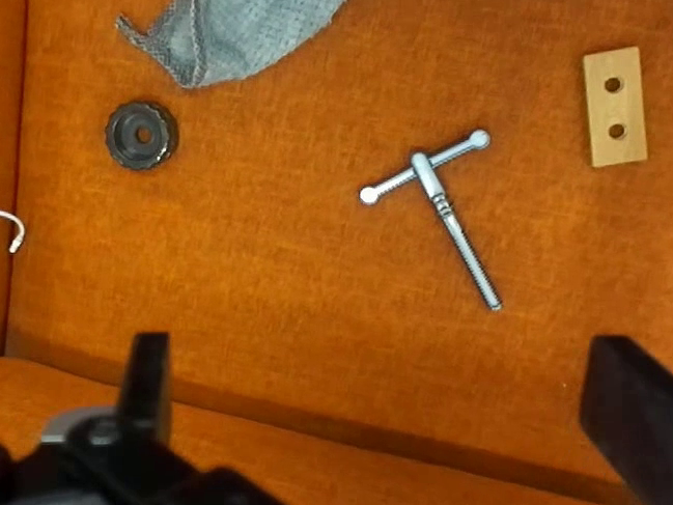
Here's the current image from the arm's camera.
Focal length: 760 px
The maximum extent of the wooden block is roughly 8.8 centimetres.
